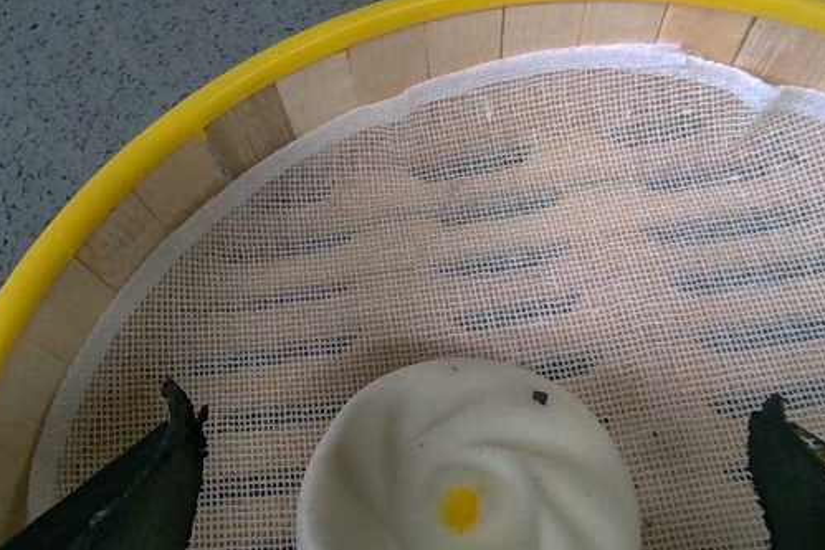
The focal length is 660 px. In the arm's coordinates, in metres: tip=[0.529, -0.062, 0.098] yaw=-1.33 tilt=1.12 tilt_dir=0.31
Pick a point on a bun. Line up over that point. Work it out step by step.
Bun: at (468, 524)
Going straight down, the gripper lands at: (467, 436)
Error right in the image ≈ 0.000 m
Error up in the image ≈ -0.013 m
Image right, in the arm's axes = (cos(yaw), sin(yaw)) = (cos(-1.33), sin(-1.33)) = (0.238, -0.971)
Image up, in the arm's axes = (-sin(yaw), cos(yaw)) = (0.971, 0.238)
Move = error right × image right + error up × image up = 0.000 × (0.238, -0.971) + (-0.013) × (0.971, 0.238) = (-0.013, -0.003) m
Goal = tip + move = (0.529, -0.062) + (-0.013, -0.003) = (0.516, -0.065) m
Length of the move = √((-0.013)² + (-0.003)²) = 0.013 m
Already lined up (within 0.02 m)? 0.013 < 0.02, so yes
